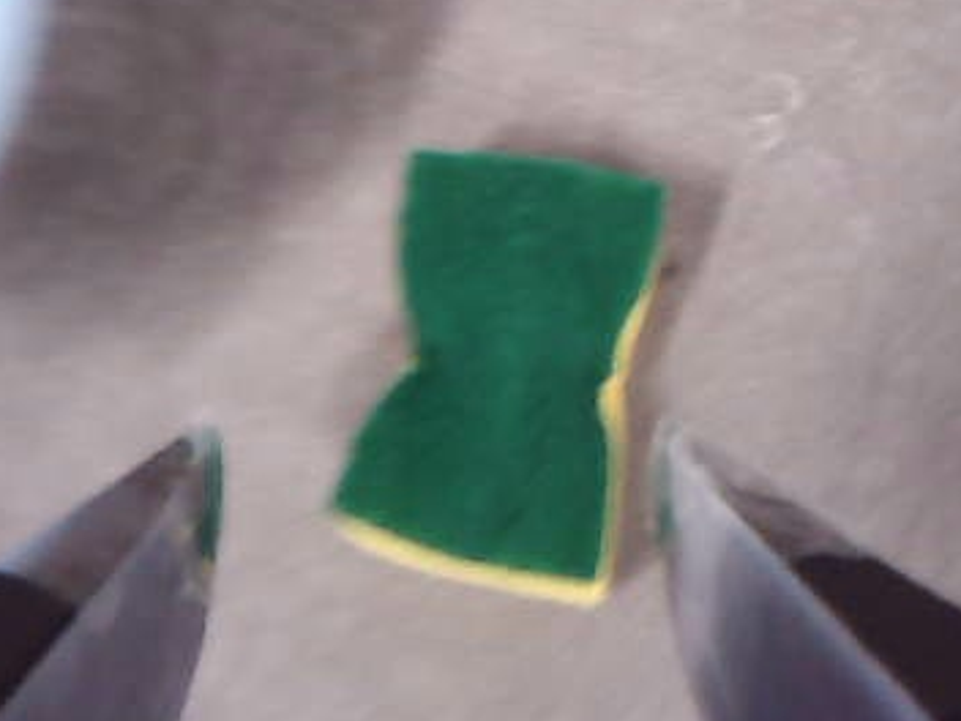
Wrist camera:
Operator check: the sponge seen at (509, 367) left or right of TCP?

right

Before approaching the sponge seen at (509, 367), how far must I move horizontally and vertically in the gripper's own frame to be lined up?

right: 1.6 cm and down: 6.6 cm

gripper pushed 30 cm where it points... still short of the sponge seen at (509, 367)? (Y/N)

N

